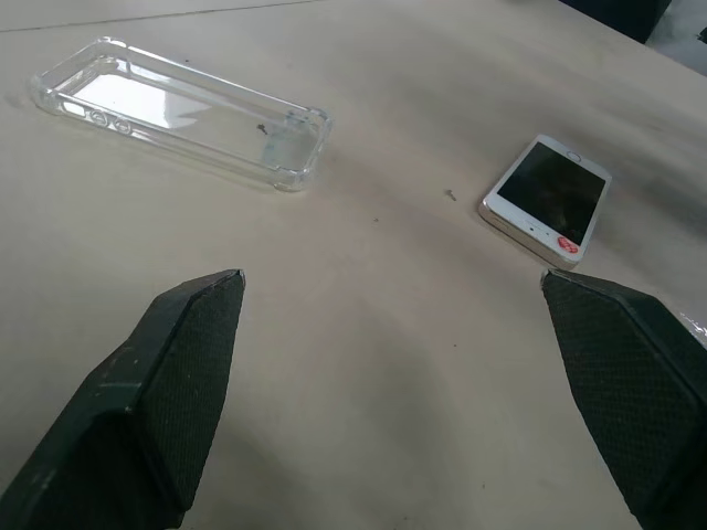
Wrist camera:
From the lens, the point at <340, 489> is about 4in away.
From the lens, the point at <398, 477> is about 5in away.
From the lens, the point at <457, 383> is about 6in away.
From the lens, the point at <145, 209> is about 6in away.
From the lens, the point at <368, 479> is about 5in away.
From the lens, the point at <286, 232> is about 7in away.
